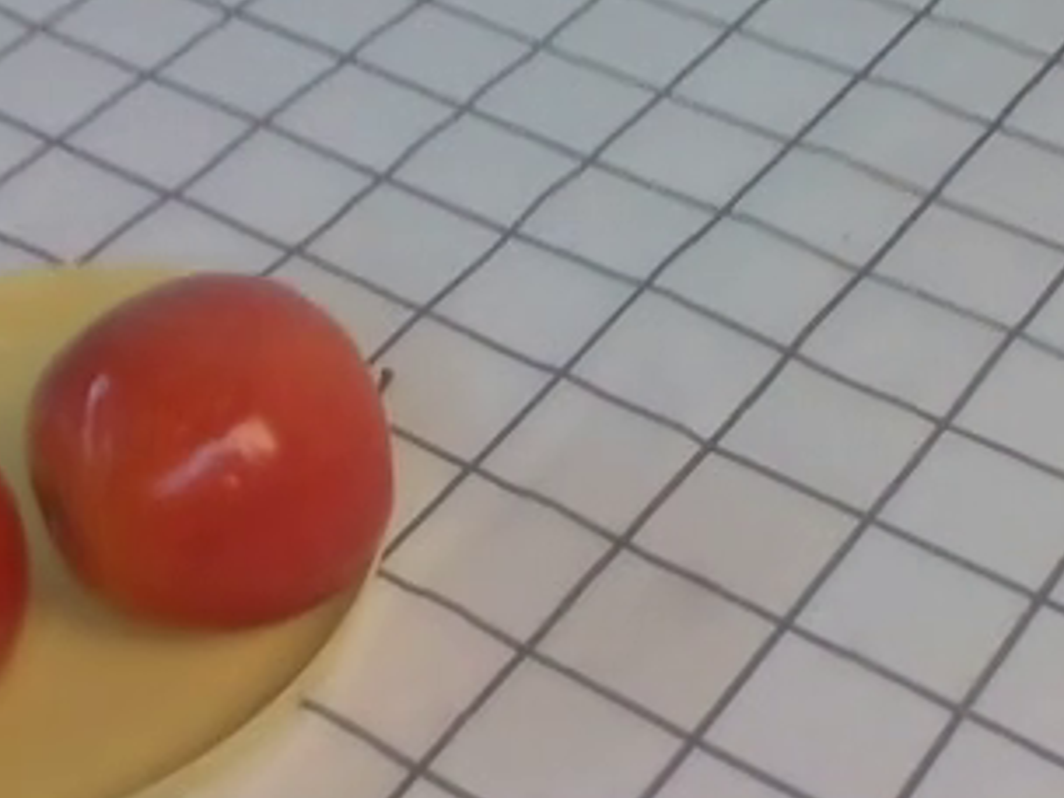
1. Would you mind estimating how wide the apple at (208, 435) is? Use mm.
My estimate is 74 mm.
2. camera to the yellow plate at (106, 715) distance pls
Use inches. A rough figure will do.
The camera is 18 in from the yellow plate at (106, 715).
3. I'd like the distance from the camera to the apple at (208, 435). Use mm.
The camera is 443 mm from the apple at (208, 435).
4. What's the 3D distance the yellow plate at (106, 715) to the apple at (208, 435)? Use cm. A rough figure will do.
Around 7 cm.
